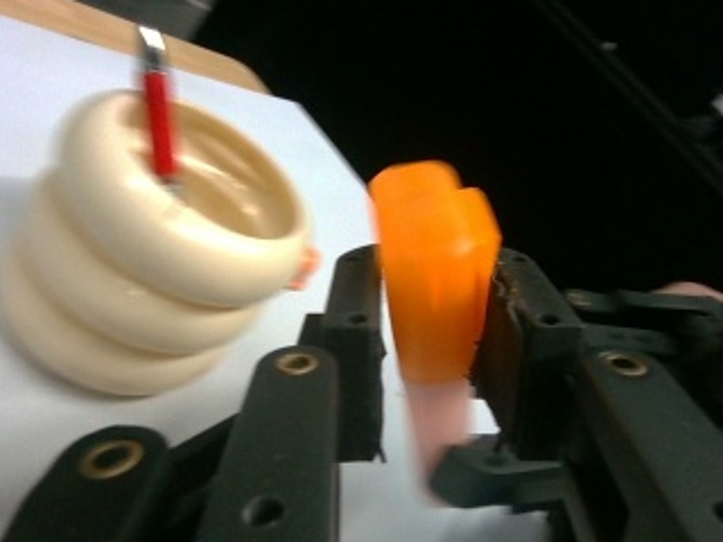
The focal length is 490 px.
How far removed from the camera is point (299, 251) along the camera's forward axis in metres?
0.20

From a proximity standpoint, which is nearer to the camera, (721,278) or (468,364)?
(468,364)

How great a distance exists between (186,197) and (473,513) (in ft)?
0.88

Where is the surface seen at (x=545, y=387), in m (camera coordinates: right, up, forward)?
(0.029, -0.018, 0.075)

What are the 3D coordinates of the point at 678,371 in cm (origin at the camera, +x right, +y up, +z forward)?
(10.6, -3.3, 15.8)

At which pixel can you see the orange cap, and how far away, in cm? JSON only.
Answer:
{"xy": [432, 272], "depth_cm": 8.7}

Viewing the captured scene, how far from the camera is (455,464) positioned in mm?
118

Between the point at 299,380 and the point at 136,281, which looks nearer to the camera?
the point at 299,380

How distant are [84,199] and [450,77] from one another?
1.15 metres

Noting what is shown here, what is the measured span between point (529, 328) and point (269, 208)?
0.18 m

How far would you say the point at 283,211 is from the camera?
0.23 m

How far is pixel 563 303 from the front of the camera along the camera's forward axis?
0.260ft

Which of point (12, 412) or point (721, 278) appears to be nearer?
point (12, 412)

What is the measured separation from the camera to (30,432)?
0.606 ft

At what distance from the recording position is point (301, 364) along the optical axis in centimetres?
7.2

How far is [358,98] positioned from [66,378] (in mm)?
1217

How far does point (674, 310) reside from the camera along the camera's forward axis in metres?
0.17

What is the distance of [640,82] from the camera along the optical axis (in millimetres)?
1018
